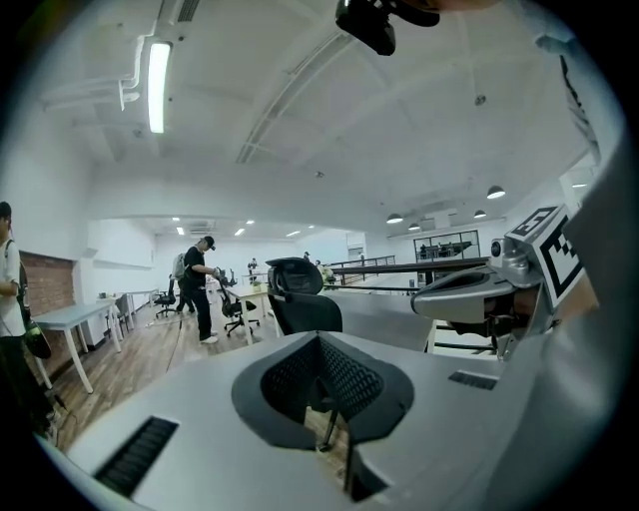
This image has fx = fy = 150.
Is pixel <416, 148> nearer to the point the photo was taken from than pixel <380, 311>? no
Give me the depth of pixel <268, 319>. 2.87 m from the camera.
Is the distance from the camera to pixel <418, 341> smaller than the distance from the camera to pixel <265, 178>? yes
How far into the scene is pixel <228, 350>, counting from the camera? Pixel <228, 350> sits about 1.64 m away.
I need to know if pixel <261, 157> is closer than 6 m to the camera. yes
